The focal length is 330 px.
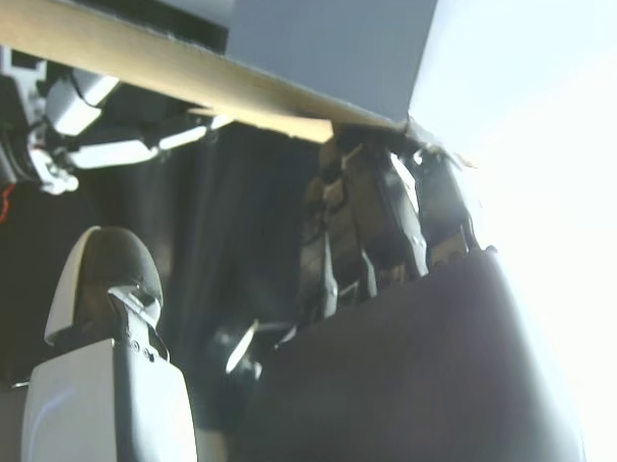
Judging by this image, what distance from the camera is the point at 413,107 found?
0.096 meters

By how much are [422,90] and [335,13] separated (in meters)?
0.060

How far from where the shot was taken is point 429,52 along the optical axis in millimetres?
93

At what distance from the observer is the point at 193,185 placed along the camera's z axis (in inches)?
31.68

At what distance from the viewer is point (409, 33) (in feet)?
0.322

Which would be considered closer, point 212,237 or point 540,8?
point 540,8

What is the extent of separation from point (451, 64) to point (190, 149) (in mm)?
778

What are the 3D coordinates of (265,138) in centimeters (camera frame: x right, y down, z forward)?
(-9.4, -20.5, 76.2)

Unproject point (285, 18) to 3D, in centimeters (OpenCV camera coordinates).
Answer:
(-1.1, -10.5, 17.2)

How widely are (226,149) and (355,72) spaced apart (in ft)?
2.339

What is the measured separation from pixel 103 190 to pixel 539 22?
841 millimetres

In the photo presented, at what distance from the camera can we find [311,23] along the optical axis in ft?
0.484

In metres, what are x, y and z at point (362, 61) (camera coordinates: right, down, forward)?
(0.018, -0.057, 0.115)

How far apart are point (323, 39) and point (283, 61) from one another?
0.038 meters

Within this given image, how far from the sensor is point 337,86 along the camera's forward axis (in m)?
0.126

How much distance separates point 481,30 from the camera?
10.0 centimetres

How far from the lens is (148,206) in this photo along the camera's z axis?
79.9cm

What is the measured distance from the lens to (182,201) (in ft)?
2.660

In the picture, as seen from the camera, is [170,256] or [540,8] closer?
[540,8]

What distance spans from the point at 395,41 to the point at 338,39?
3.3 centimetres
